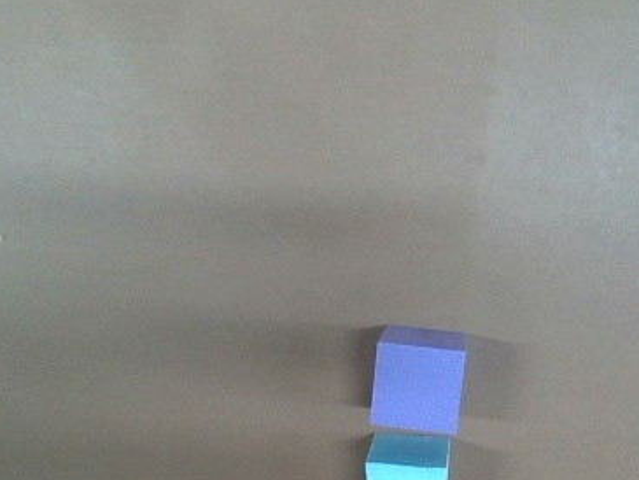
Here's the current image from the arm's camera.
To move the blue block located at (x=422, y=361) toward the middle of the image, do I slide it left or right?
left
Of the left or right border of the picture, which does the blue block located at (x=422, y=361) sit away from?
left
